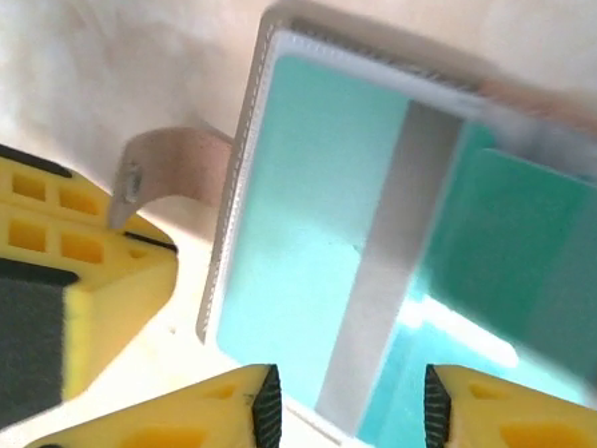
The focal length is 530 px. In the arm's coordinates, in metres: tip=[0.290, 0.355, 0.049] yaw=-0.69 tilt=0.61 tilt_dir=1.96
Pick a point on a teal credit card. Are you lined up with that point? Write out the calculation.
Teal credit card: at (390, 245)
Spot straight below the gripper: (418, 331)
Error right in the image ≈ -0.008 m
Error up in the image ≈ 0.018 m
Image right, in the arm's axes = (cos(yaw), sin(yaw)) = (cos(-0.69), sin(-0.69)) = (0.771, -0.637)
Image up, in the arm's axes = (-sin(yaw), cos(yaw)) = (0.637, 0.771)
Move = error right × image right + error up × image up = -0.008 × (0.771, -0.637) + 0.018 × (0.637, 0.771) = (0.005, 0.019) m
New position = tip + move = (0.290, 0.355) + (0.005, 0.019) = (0.295, 0.374) m
Length of the move = √(0.005² + 0.019²) = 0.01965 m
Lined up (within 0.02 m)? 0.01965 < 0.02, so yes
